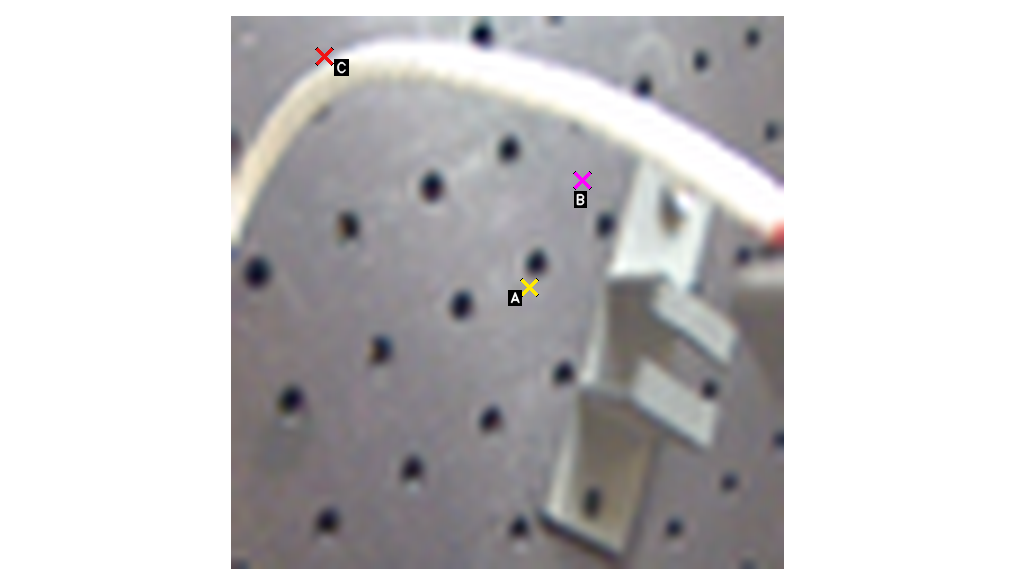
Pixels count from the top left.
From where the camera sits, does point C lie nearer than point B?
yep

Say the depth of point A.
25.7 centimeters

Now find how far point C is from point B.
8.0 centimeters

